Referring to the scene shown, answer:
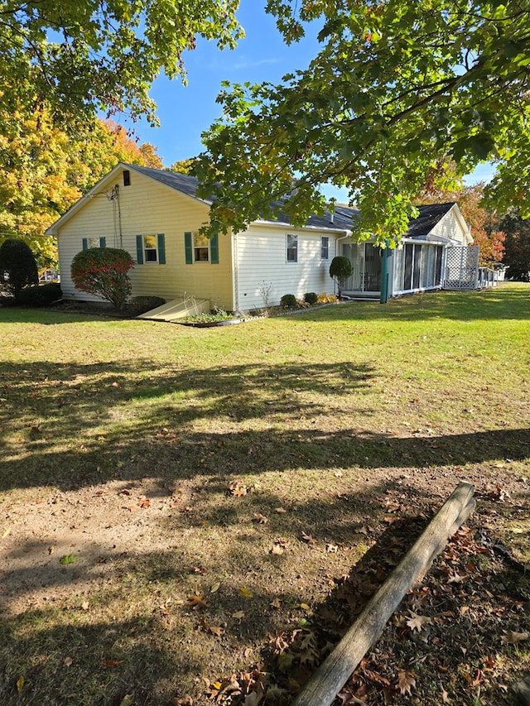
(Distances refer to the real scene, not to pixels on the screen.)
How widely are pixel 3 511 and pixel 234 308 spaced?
11.2m

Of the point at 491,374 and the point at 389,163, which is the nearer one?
the point at 389,163

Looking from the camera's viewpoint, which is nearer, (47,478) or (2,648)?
(2,648)

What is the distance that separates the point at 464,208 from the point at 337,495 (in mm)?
32857

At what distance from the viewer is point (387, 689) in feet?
5.97

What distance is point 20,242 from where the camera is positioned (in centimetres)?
1841

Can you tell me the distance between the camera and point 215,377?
6832mm

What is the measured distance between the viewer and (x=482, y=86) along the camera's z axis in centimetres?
370

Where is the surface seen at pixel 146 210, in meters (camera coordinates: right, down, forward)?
(-4.42, -5.33, 15.66)

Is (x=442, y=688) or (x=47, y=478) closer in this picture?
(x=442, y=688)

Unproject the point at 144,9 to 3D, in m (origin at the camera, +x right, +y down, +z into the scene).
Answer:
(-2.04, -5.83, 7.10)

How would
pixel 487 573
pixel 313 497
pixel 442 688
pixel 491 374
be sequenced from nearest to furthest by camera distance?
1. pixel 442 688
2. pixel 487 573
3. pixel 313 497
4. pixel 491 374

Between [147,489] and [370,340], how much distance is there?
7.17 metres

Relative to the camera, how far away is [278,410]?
544 cm

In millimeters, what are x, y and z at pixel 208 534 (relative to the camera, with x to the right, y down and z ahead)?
(-403, 1288, 2971)

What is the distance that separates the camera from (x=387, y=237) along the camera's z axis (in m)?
6.41

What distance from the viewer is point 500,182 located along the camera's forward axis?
5426mm

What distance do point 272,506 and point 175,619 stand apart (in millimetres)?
1193

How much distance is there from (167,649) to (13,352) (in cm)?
834

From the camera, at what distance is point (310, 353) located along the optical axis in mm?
8492

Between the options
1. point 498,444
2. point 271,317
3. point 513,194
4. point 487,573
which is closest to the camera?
point 487,573

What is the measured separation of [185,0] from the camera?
6785 mm

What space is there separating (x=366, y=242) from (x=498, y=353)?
12.9 m
